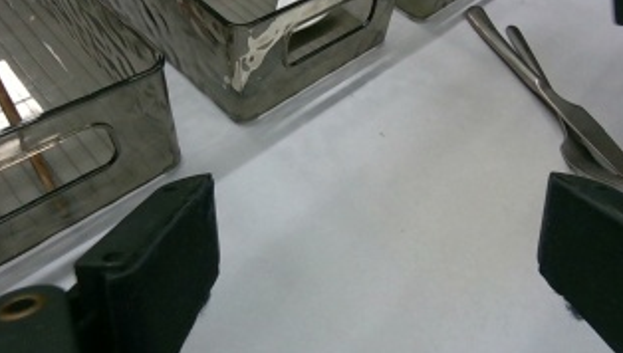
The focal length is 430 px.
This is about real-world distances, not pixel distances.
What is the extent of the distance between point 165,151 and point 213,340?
0.103 metres

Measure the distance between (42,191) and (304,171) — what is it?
0.141 m

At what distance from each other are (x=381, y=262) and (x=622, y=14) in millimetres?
177

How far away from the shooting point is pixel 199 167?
26.0cm

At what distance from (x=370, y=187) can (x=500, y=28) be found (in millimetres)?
225

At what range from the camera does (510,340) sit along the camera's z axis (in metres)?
0.217

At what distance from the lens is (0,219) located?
19.8cm

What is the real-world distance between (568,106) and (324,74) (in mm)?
186

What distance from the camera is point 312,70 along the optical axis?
293mm

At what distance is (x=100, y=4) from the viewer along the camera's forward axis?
22.9 centimetres

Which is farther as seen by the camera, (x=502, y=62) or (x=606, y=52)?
(x=606, y=52)

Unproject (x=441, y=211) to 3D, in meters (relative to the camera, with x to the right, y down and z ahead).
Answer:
(0.080, 0.021, 0.258)

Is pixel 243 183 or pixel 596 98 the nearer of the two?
pixel 243 183

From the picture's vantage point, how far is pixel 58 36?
30.9cm

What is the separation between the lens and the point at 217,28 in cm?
22.8

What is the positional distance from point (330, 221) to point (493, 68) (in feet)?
0.663

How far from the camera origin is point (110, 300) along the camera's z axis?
0.213 ft

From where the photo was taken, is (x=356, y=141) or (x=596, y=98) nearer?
(x=356, y=141)

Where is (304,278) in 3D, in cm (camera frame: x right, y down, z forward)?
(-0.3, 5.3, 22.7)

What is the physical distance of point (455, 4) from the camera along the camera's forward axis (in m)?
0.388

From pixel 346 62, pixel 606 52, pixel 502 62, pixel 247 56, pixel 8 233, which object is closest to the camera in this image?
pixel 8 233

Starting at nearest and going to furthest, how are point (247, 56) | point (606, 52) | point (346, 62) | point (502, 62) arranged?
point (247, 56) → point (346, 62) → point (502, 62) → point (606, 52)

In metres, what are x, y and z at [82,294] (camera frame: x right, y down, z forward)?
(-0.034, 0.018, 0.068)
